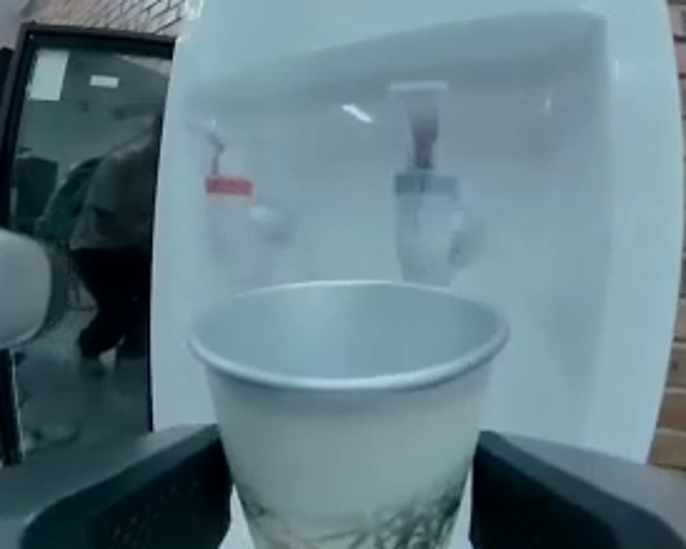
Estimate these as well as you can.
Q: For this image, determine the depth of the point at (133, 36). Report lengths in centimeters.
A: About 61.2 cm.
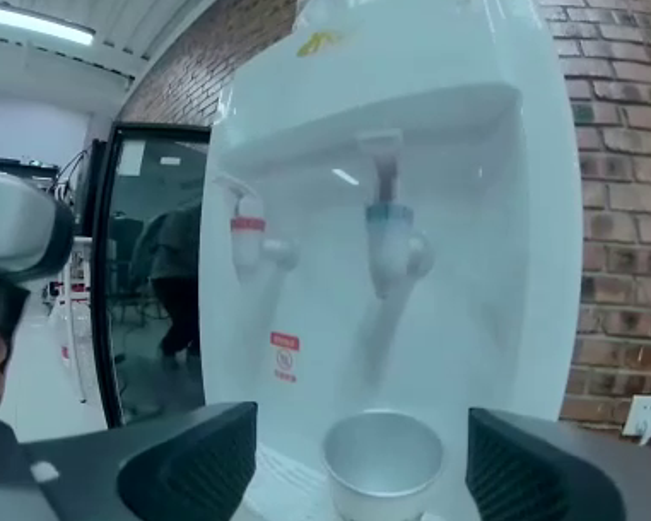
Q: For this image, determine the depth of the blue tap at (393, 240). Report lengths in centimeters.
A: About 11.7 cm.
